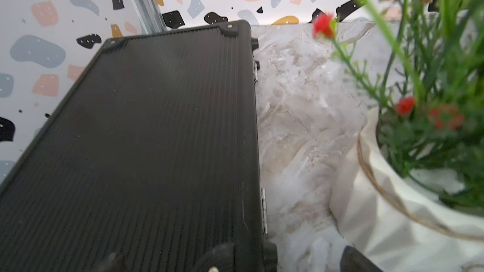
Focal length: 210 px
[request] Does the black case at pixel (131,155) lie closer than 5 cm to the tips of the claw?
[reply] nope
